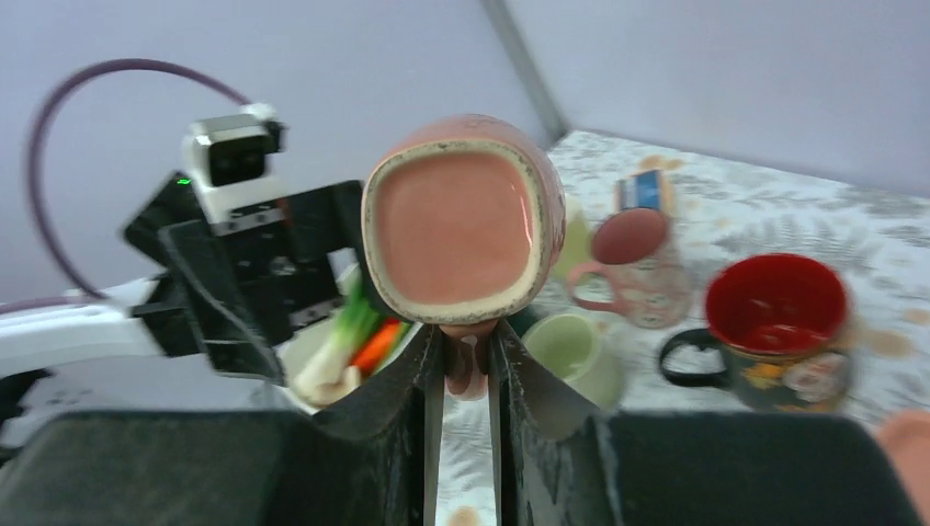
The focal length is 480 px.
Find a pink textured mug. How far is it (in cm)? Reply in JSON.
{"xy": [634, 251], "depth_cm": 52.2}
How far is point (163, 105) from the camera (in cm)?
67.9
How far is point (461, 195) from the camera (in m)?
0.107
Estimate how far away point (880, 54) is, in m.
0.435
